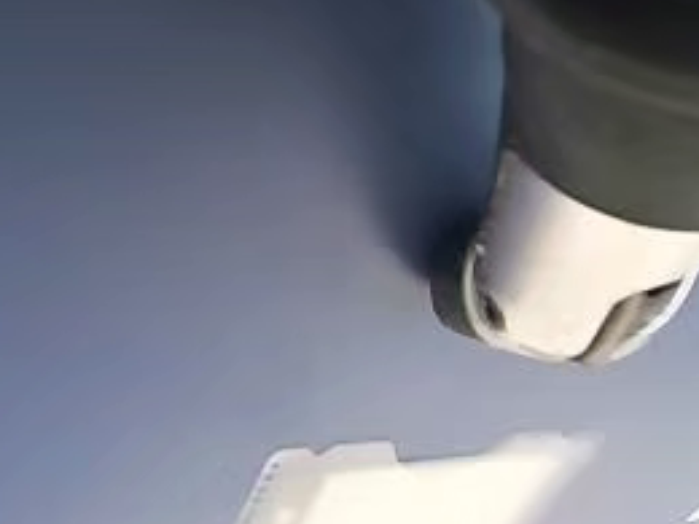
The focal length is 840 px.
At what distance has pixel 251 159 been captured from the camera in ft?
0.344

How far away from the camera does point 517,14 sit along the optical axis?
0.079 metres

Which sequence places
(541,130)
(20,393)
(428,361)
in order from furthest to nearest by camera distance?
(428,361) → (20,393) → (541,130)

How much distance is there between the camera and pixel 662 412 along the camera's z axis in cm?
18.3

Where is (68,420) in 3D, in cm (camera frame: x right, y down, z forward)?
(-4.1, 2.3, 12.3)

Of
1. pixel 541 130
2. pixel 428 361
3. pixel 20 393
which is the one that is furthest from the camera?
pixel 428 361

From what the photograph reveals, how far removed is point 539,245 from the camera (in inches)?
4.09

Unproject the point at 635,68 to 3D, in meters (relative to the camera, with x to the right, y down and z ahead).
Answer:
(0.025, -0.017, 0.075)

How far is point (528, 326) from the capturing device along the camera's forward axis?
0.386 ft

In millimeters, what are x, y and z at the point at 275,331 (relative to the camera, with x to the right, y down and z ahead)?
(-12, 10, 130)

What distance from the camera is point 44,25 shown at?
84 millimetres

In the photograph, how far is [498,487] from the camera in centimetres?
19.0

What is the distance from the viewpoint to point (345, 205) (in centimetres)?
11.7

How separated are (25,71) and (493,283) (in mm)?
67

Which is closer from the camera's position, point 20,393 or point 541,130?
point 541,130

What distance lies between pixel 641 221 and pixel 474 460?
99 millimetres

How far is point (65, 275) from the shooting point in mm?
105

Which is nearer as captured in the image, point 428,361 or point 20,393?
point 20,393

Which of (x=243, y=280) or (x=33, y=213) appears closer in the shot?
(x=33, y=213)

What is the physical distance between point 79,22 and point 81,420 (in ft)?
0.208

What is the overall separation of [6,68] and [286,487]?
100 mm

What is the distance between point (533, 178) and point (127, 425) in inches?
2.86
